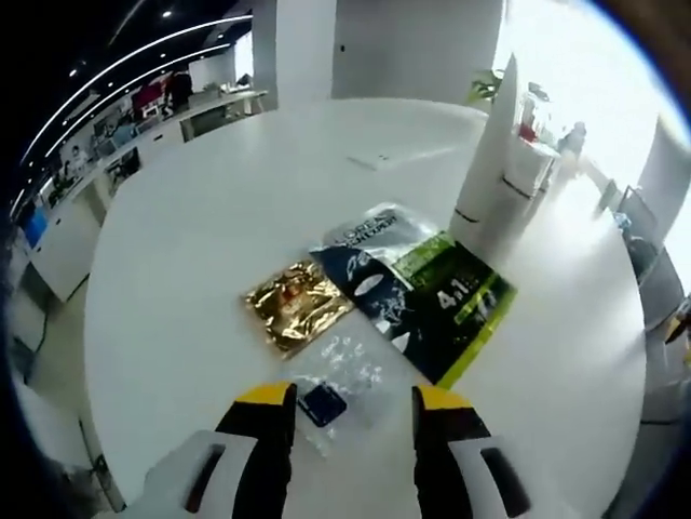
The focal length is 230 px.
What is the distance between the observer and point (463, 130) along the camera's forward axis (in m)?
0.548

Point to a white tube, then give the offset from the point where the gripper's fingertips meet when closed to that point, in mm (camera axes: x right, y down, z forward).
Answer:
(491,178), offset (105, -129, 13)

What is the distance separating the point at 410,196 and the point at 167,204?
0.350 m

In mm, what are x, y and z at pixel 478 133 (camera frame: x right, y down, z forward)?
(413, -502, 562)

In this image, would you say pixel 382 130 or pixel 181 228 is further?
pixel 382 130

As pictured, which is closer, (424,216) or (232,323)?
(232,323)

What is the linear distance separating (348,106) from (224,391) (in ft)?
2.734

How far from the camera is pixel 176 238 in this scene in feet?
0.656

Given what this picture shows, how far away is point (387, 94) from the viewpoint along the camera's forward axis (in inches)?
78.89

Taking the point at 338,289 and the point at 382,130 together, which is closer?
the point at 338,289

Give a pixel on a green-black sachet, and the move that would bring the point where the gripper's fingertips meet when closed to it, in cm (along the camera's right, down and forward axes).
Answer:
(459, 307), offset (8.3, -3.2, 3.9)

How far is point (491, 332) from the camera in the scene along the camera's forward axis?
15.3cm

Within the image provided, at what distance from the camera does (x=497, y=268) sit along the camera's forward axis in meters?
0.194

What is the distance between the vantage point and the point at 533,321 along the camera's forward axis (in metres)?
0.160

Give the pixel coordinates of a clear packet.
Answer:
(338, 380)

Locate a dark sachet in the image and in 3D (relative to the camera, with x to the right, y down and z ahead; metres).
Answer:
(373,283), at (0.013, 0.001, 0.173)

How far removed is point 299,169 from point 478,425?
0.331 metres

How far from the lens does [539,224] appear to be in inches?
10.17

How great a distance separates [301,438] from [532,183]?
0.235 m

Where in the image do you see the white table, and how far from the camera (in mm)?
(194, 260), 182 mm

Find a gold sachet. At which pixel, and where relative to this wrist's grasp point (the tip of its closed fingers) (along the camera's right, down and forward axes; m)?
[296,303], offset (-0.040, -0.036, 0.036)

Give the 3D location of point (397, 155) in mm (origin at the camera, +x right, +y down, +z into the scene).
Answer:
(70, -213, 333)

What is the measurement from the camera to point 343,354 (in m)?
0.142
